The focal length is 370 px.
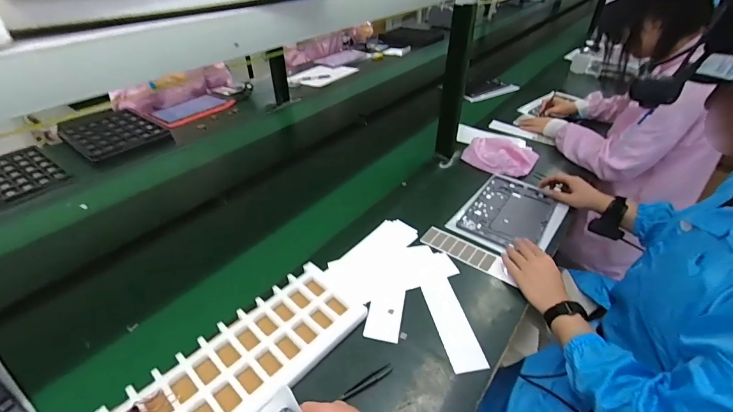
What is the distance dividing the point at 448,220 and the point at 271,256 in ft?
1.295

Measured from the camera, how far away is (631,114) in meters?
0.902

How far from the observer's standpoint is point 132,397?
0.498 m

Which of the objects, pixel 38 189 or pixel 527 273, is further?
pixel 38 189

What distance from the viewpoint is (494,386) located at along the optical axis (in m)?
0.724

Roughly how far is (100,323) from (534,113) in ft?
4.340

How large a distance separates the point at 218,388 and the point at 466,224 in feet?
1.886

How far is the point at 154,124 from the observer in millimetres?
1154

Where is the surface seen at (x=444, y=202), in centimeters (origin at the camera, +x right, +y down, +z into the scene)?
(19.0, -0.9, 89.3)

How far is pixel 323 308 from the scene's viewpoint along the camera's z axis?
0.625 m

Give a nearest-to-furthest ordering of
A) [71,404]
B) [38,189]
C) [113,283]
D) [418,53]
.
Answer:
[71,404] → [113,283] → [38,189] → [418,53]

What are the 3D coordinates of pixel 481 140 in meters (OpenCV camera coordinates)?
(0.341, -0.194, 1.088)

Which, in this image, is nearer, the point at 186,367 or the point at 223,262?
the point at 186,367

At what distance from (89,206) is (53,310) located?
1.111ft

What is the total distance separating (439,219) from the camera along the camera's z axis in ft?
2.747

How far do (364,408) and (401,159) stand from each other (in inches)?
26.13

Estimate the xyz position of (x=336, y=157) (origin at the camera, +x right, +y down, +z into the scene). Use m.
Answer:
(-0.103, -0.164, 1.252)

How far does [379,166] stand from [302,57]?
1.261 meters

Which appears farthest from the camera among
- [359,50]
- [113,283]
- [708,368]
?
[359,50]

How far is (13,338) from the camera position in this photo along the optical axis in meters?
0.587

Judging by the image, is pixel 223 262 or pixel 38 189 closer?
pixel 223 262

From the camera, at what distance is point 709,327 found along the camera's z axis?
41.0 cm

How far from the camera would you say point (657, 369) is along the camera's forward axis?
520 millimetres
